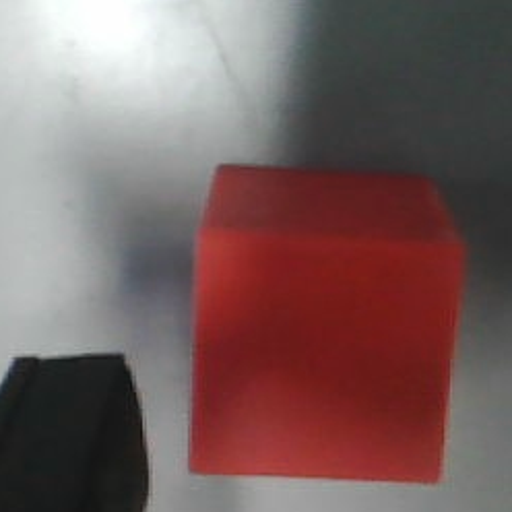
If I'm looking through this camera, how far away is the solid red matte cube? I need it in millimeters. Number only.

132

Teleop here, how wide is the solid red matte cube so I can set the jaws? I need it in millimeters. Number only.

33

